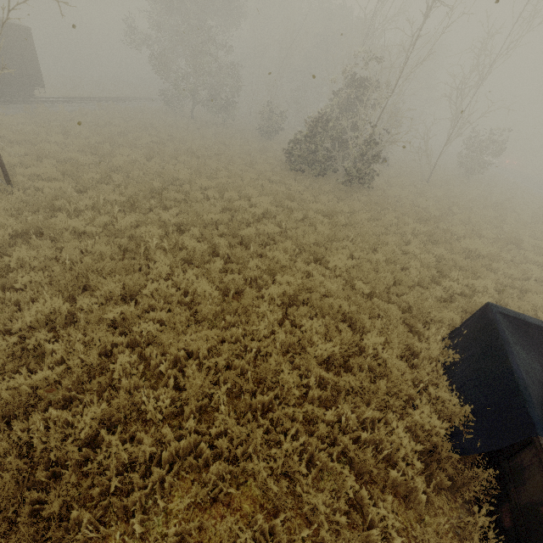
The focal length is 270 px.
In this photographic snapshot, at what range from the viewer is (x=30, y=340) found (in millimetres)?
4637

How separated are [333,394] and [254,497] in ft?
7.02

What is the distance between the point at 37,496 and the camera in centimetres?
332

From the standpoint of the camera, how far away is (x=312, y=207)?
12.0 m

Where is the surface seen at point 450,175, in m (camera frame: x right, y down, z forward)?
(17.42, -9.39, 26.48)

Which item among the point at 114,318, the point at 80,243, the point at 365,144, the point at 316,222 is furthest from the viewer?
the point at 365,144

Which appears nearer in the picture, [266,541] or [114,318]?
[266,541]

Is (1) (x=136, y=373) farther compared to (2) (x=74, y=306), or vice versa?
(2) (x=74, y=306)

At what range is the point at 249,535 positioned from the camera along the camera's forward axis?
315 cm

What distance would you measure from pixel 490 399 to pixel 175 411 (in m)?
5.09

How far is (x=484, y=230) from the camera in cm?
1391

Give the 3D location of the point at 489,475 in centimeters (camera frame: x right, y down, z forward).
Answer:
(302, 282, 376)

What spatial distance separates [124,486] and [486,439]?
16.6 ft

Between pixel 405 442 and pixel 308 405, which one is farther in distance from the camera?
pixel 308 405

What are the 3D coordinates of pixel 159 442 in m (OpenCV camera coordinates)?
(-1.66, 2.52, 4.01)

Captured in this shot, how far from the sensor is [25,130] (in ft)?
50.3

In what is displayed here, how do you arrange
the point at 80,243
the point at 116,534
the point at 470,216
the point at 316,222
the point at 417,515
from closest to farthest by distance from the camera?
1. the point at 116,534
2. the point at 417,515
3. the point at 80,243
4. the point at 316,222
5. the point at 470,216

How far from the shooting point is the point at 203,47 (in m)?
24.9

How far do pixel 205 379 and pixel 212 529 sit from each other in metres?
1.86

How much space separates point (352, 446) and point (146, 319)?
4.34 m

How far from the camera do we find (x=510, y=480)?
3561mm

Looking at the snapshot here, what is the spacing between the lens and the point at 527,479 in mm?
3357
